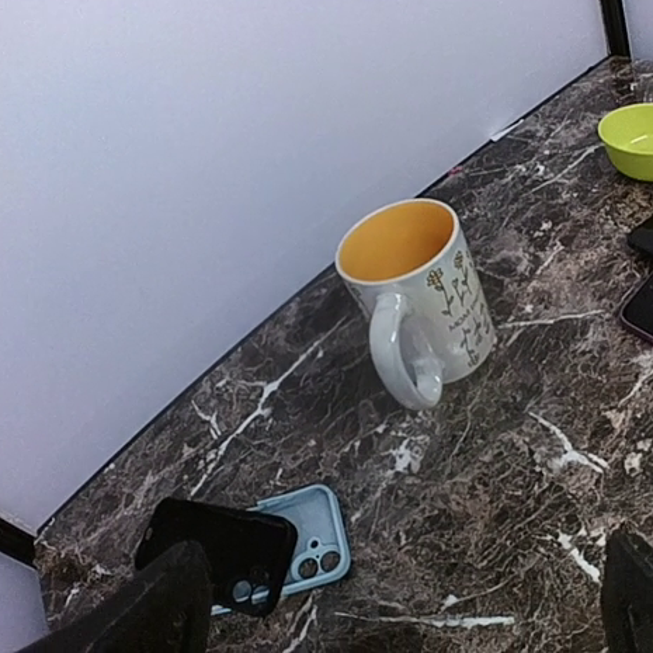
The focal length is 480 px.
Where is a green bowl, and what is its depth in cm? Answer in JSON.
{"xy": [652, 139], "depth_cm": 46.0}
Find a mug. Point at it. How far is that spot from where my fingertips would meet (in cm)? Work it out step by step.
Where the fingertips would meet: at (407, 573), depth: about 9.2 cm
Mug: at (402, 249), depth: about 35.9 cm
Ahead = object depth - fingertip depth = 35.9 - 9.2 = 26.7 cm
Right of the fingertips: about 0.3 cm
Down from the fingertips: about -10.5 cm
Distance = sqrt(ahead^2 + right^2 + down^2) = sqrt(26.7^2 + 0.3^2 + (-10.5)^2) = 28.7 cm
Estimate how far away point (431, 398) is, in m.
0.329
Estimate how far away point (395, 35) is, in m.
0.490
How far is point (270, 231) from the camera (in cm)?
50.1
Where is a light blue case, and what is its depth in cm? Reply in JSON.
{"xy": [312, 509], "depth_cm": 33.2}
